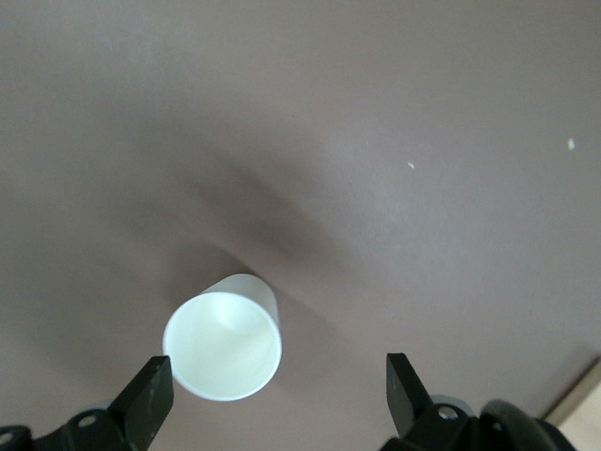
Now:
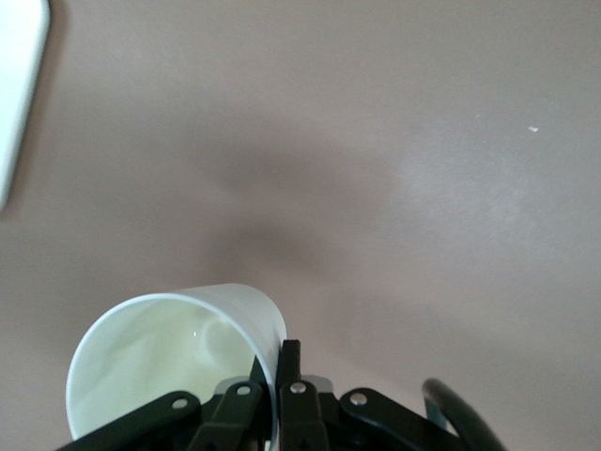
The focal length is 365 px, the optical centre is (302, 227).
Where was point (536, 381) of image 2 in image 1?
[379, 382]
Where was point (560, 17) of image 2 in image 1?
[443, 72]
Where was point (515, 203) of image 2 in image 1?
[385, 221]
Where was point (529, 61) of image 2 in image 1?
[414, 102]
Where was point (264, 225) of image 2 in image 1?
[162, 200]
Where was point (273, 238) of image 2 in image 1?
[168, 213]
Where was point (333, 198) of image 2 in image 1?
[230, 187]
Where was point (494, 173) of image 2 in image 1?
[372, 192]
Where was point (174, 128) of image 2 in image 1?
[92, 90]
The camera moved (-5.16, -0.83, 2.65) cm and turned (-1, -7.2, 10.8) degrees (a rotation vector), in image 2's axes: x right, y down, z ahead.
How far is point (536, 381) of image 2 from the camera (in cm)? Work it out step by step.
Same point in image 1: (379, 382)
Lens distortion: small
Without the rotation = (379, 382) rotated by (1, 7.2, -10.8) degrees = (456, 359)
Disparity in x = 456 - 536 = -80 px
Pixels from centre = 456 - 302 = 154 px
Depth = (focal length × move right - pixels from centre × move ahead) / disparity = (365 × (-5.16) - 154 × 2.65) / (-80) = (-1883.4 - 408.1) / (-80) = -2291.5 / (-80) = 28.6 cm
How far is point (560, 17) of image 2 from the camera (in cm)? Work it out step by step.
Same point in image 1: (443, 72)
Lens distortion: small
Without the rotation = (443, 72) rotated by (1, 7.2, -10.8) degrees = (465, 26)
Disparity in x = 465 - 560 = -95 px
Pixels from centre = 465 - 302 = 163 px
Depth = (focal length × move right - pixels from centre × move ahead) / disparity = (365 × (-5.16) - 163 × 2.65) / (-95) = (-1883.4 - 431.95) / (-95) = -2315.35 / (-95) = 24.4 cm
